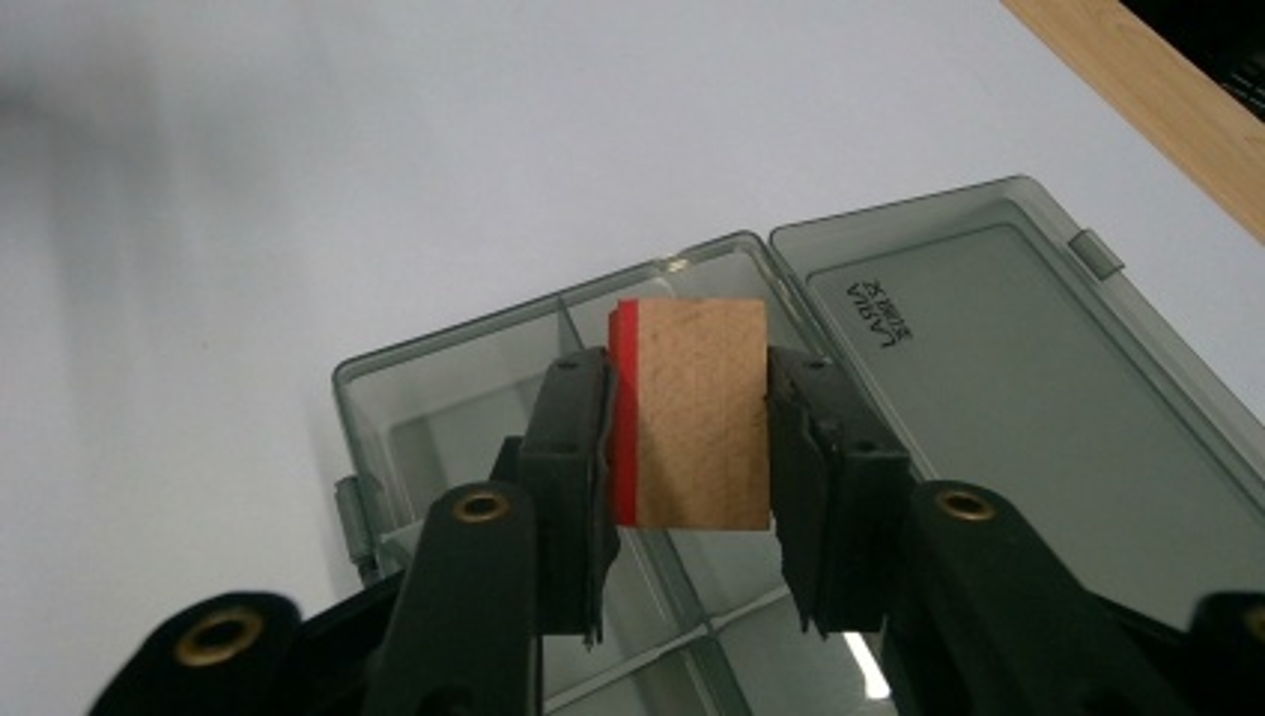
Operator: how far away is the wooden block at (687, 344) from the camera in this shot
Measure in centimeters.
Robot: 8.4 centimeters.
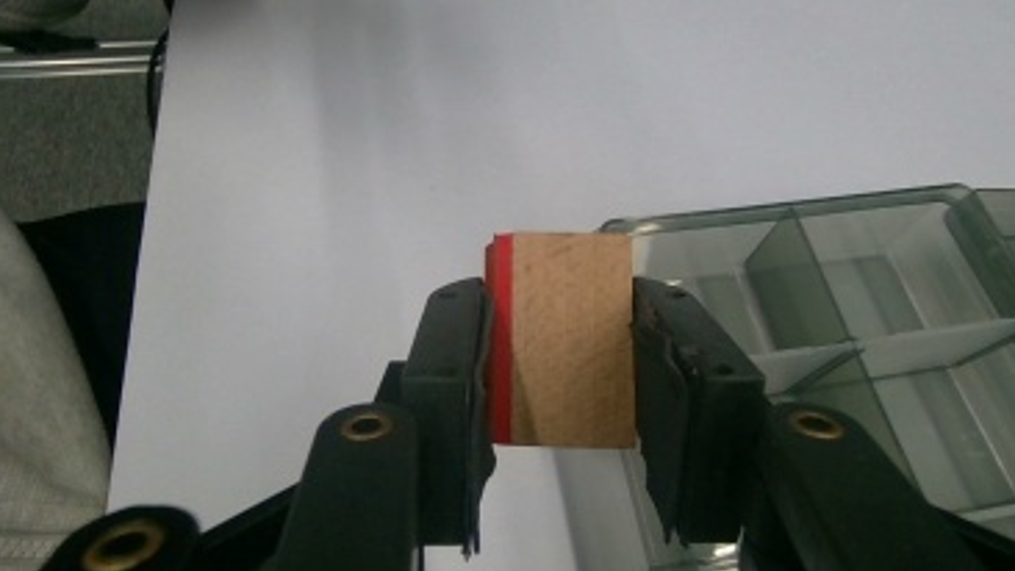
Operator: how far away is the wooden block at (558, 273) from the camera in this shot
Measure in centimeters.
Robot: 8.4 centimeters.
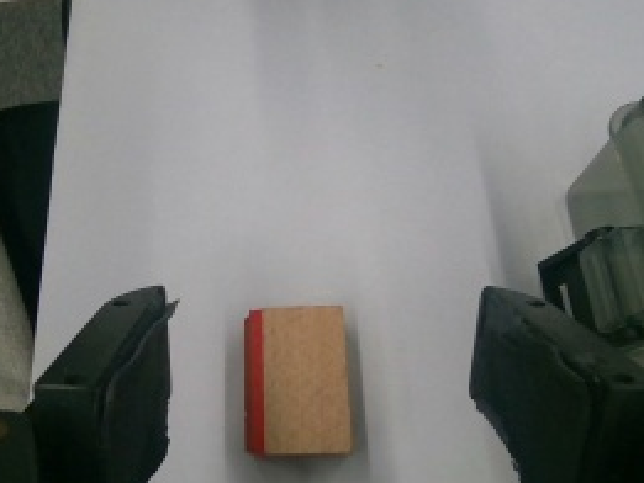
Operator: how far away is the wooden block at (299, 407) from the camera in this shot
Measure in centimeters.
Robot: 12.4 centimeters.
